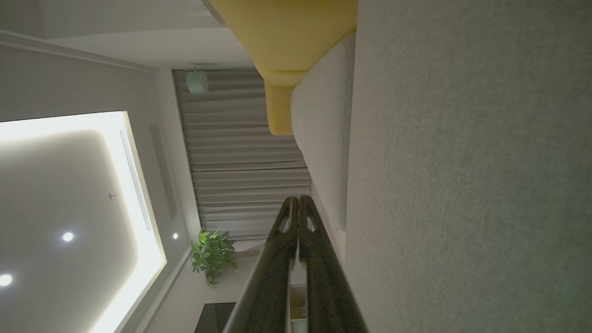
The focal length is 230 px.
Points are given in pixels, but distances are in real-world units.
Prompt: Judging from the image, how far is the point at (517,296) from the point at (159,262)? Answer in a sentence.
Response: Measured point to point, the point at (517,296) and the point at (159,262) are 377.3 centimeters apart.

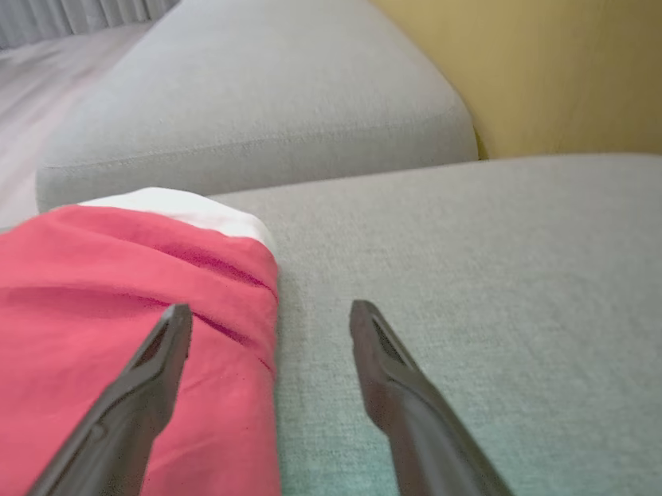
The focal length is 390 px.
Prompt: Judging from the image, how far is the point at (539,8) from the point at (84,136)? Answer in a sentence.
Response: Measured point to point, the point at (539,8) and the point at (84,136) are 50.1 centimeters apart.

